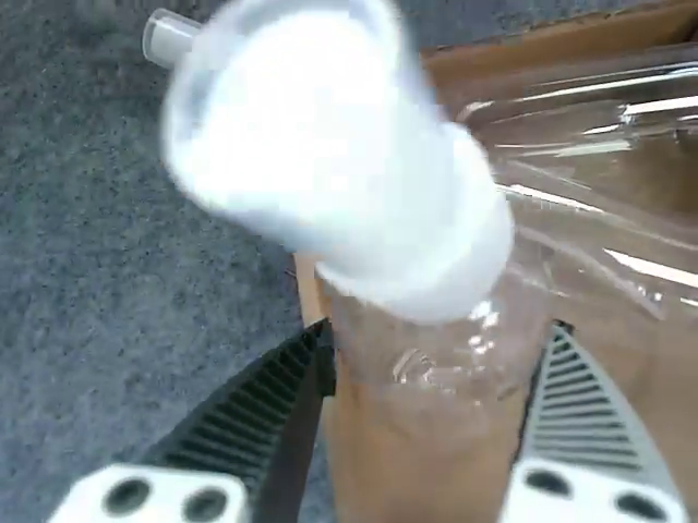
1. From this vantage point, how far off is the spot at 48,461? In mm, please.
The depth is 172 millimeters.
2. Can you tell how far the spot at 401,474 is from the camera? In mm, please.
About 158 millimeters.
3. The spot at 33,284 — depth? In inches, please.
Depth: 7.8 inches.
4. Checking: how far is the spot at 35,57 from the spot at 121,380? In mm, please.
Roughly 173 millimeters in a straight line.
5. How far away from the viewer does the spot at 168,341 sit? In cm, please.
Its depth is about 18.2 centimeters.
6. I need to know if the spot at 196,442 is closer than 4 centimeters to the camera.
no
